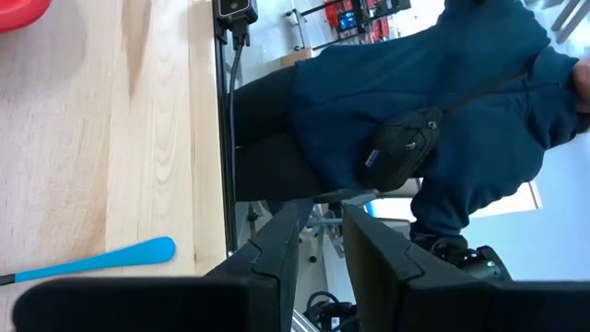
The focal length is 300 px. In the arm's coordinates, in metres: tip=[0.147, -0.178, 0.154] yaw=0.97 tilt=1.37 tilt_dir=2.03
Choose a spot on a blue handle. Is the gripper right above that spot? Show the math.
Blue handle: pixel (152, 252)
Going straight down, the gripper lands at: (32, 279)
Offset right in the image ≈ 0.070 m
Offset up in the image ≈ 0.043 m
Image right, in the arm's axes = (cos(yaw), sin(yaw)) = (cos(0.97), sin(0.97)) = (0.565, 0.825)
Image up, in the arm's axes = (-sin(yaw), cos(yaw)) = (-0.825, 0.565)
Move = offset right × image right + offset up × image up = 0.070 × (0.565, 0.825) + 0.043 × (-0.825, 0.565) = (0.004, 0.082) m
Target = tip + move = (0.147, -0.178) + (0.004, 0.082) = (0.151, -0.096) m
Distance to move = √(0.004² + 0.082²) = 0.082 m
Lined up (within 0.02 m)? 0.082 ≥ 0.02, so no
